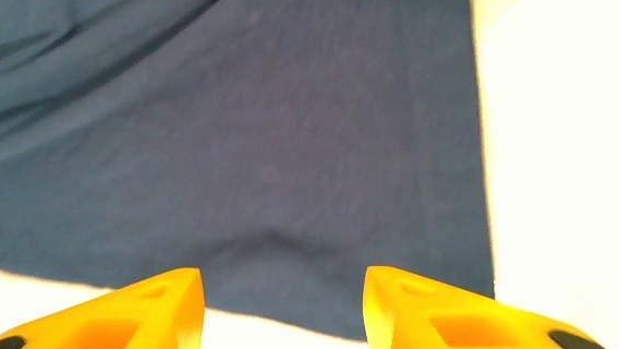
Please find the distance between the navy cloth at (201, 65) and the gripper's fingertips. Roughly is fine. Approximately 6 inches
